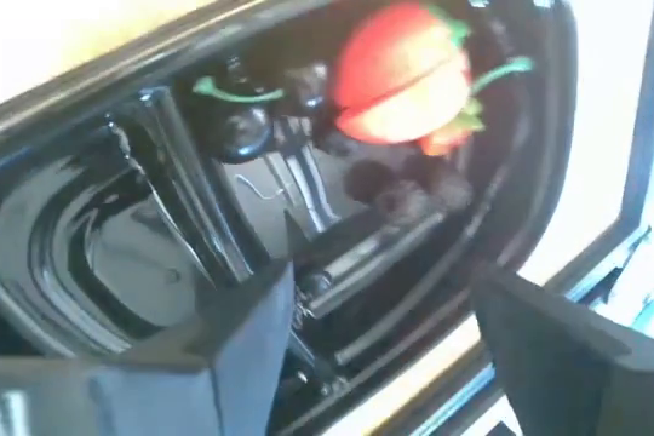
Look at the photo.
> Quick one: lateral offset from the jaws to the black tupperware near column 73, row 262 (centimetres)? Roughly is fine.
10 to the left
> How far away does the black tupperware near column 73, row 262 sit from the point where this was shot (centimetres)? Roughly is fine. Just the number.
13
